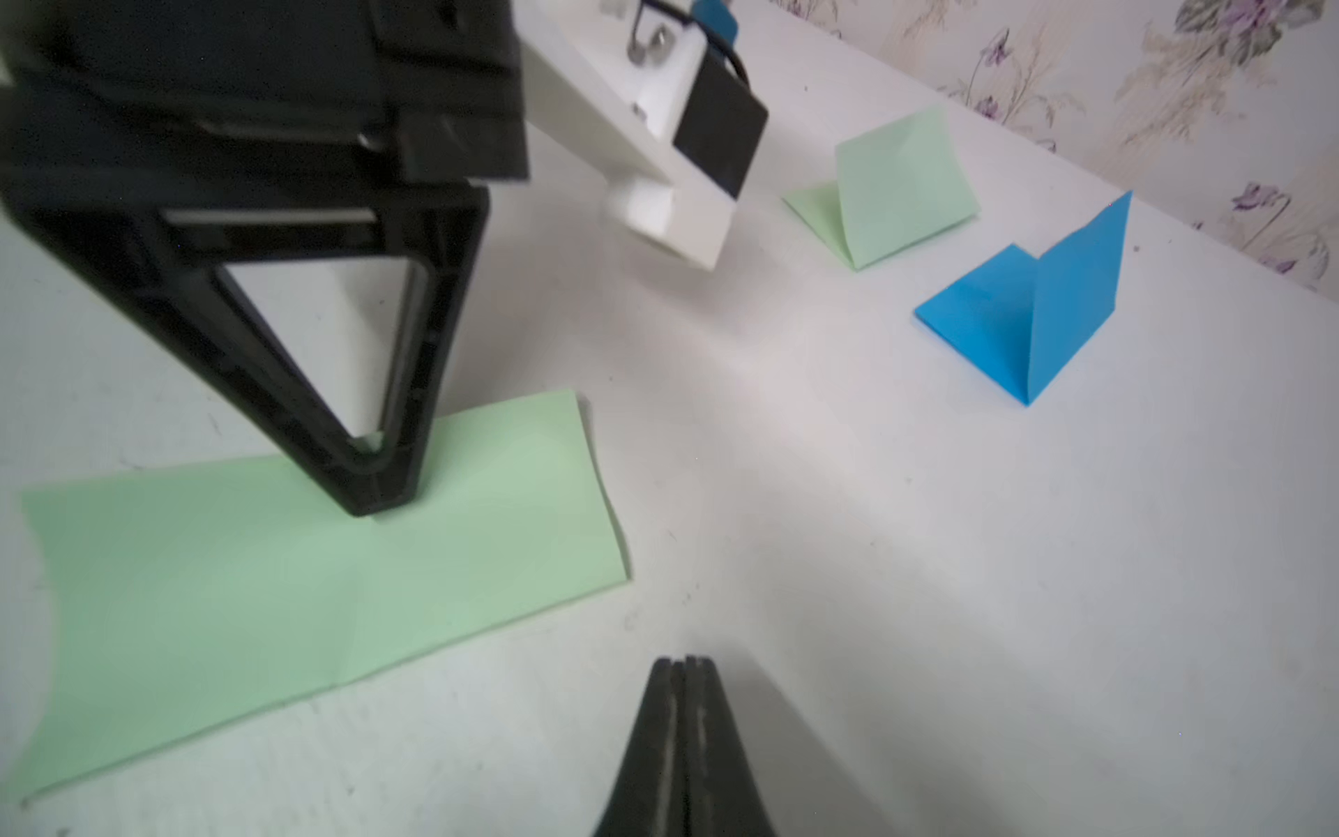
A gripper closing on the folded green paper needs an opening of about 6.2 cm.
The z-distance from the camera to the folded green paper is 24.7 cm.
